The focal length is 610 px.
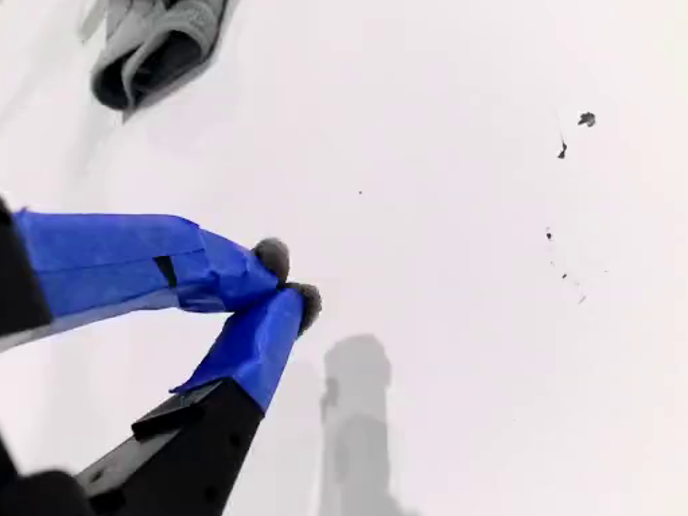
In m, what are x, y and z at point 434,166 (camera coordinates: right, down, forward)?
(0.023, -0.023, 0.155)

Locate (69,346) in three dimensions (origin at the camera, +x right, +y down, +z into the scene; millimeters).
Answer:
(-109, 35, 245)

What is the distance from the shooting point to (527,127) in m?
0.139

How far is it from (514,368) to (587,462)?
0.073 feet

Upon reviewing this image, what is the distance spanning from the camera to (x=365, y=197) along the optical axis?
0.168 meters

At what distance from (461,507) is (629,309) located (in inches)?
2.07

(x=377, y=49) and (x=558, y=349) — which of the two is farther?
(x=377, y=49)

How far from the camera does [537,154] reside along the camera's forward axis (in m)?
0.135

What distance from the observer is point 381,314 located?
155mm

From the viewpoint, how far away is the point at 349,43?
0.620 ft

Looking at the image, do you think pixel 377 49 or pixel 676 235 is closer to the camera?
pixel 676 235

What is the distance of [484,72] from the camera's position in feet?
0.497

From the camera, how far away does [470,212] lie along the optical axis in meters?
0.144

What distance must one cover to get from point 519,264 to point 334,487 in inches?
2.76

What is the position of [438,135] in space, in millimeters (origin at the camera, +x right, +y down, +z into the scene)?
(24, -32, 157)

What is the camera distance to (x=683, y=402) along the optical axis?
0.104 metres

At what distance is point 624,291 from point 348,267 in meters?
0.072

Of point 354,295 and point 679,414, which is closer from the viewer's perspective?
point 679,414

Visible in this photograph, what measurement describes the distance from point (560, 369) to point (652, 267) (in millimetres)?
26

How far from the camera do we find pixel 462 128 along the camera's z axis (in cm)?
15.2

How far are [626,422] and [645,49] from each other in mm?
74
